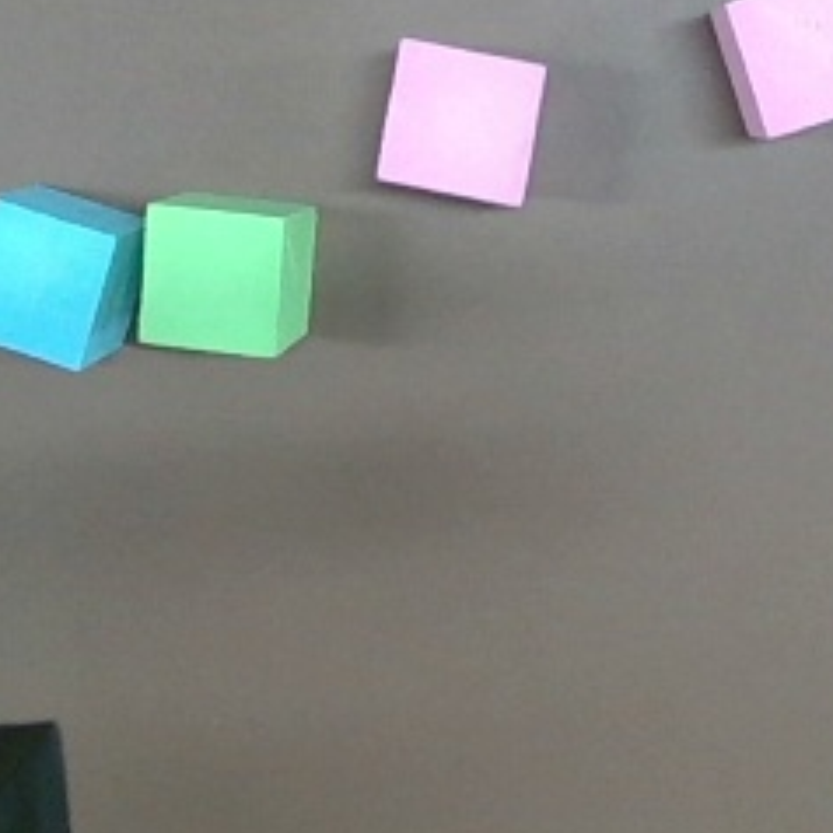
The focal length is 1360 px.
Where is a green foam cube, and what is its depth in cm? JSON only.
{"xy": [225, 257], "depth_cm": 56.4}
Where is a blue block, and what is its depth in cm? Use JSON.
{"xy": [54, 271], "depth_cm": 56.9}
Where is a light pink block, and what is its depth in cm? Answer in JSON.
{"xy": [810, 43], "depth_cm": 55.6}
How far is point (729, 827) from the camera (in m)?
0.65
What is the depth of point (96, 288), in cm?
56.9
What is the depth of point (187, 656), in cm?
64.9
